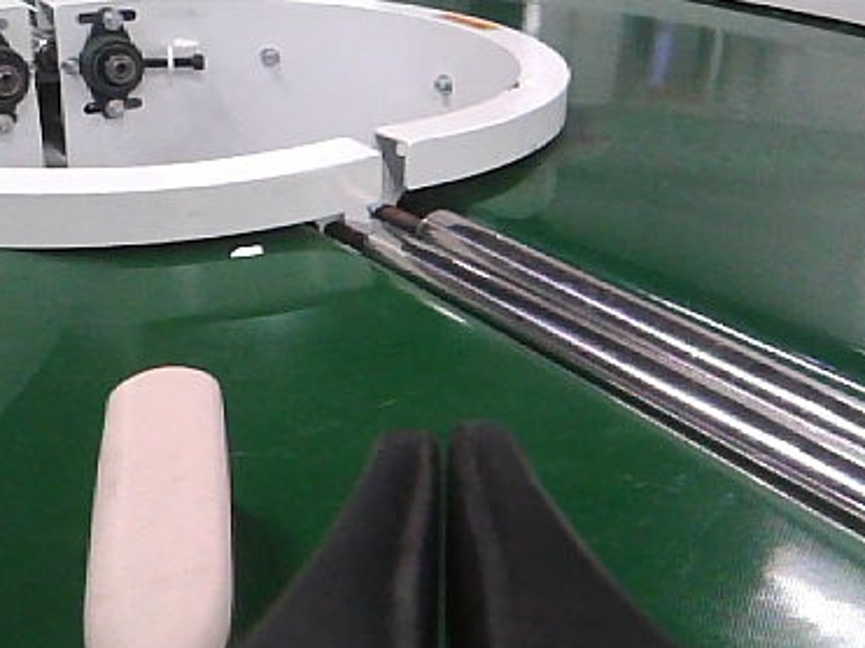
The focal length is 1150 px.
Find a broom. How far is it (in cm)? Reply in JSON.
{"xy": [159, 544], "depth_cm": 30.8}
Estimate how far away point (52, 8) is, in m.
1.086
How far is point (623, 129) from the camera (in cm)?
90.9
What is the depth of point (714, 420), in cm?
49.0
